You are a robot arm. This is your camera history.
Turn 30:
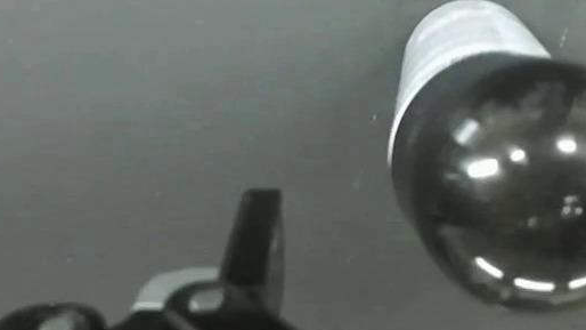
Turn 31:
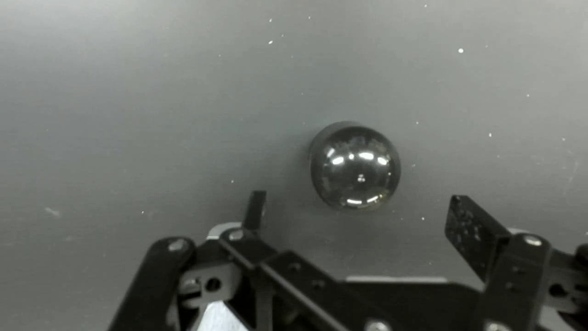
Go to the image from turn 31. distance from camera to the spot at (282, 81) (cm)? The depth of the spot at (282, 81) is 22.0 cm.
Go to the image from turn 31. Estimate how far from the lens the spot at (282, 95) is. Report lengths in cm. The spot at (282, 95) appears at a camera distance of 22.2 cm.
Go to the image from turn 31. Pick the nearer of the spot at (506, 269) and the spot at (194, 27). Looking at the spot at (506, 269) and the spot at (194, 27), what sits nearer the lens is the spot at (506, 269).
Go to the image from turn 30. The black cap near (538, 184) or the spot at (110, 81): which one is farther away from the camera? Between the black cap near (538, 184) and the spot at (110, 81), the greater distance from the camera belongs to the spot at (110, 81).
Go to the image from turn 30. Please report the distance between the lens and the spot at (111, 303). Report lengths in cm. The distance between the lens and the spot at (111, 303) is 39.2 cm.
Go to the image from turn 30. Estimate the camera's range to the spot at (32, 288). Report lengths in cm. The image puts the spot at (32, 288) at a depth of 39.6 cm.
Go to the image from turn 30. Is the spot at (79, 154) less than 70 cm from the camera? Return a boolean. True
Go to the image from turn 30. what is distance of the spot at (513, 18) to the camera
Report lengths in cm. The camera's distance to the spot at (513, 18) comes out to 30.8 cm.
